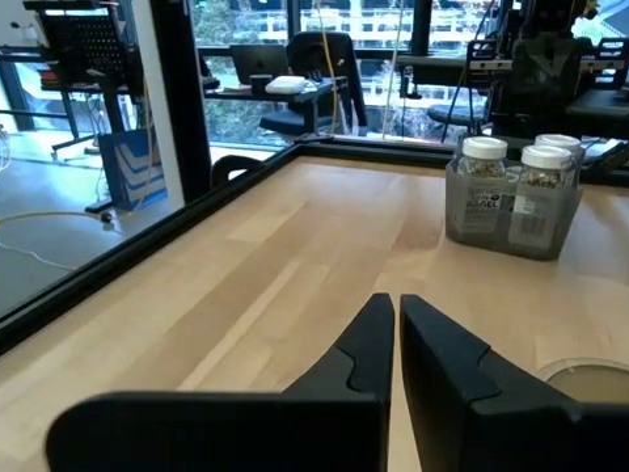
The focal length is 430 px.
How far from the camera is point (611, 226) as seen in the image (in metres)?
0.50

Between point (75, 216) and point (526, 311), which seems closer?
point (526, 311)

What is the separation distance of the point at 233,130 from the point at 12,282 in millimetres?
2270

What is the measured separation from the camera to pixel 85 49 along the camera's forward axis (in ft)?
7.26

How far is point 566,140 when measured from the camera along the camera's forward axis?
432 millimetres

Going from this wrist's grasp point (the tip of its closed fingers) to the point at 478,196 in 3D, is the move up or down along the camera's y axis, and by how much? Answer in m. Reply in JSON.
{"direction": "up", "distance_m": 0.062}

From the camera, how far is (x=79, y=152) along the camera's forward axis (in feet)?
12.91

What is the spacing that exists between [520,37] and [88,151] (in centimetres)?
405.2

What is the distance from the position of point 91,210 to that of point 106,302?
2.73 meters

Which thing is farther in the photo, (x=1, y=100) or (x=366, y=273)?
(x=1, y=100)

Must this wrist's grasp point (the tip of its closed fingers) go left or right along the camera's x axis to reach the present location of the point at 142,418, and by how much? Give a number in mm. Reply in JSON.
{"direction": "left", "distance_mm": 32}

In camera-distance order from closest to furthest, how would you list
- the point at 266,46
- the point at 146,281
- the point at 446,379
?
the point at 446,379, the point at 146,281, the point at 266,46

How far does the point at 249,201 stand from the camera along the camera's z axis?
59.9 centimetres

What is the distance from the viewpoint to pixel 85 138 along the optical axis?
3973mm

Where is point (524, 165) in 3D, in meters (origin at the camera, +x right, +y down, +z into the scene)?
(0.210, -0.070, 0.409)

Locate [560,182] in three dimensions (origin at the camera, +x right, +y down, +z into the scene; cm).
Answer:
(23.8, -5.1, 39.4)

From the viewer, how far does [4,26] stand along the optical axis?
12.462 ft

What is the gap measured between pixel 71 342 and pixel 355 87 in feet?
10.01

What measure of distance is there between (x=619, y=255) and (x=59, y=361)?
0.54 m

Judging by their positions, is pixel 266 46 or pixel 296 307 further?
pixel 266 46

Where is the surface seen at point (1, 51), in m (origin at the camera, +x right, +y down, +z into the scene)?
(-2.647, -1.564, 3.792)

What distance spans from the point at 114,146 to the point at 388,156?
7.942 feet

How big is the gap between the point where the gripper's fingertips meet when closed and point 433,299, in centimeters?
28.5

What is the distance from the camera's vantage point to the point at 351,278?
1.348 ft

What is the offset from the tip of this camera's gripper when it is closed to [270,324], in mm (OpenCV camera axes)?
(-53, 53, 244)

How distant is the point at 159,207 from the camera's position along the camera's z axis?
288.4 centimetres

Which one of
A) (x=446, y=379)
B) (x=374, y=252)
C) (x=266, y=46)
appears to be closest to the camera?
(x=446, y=379)
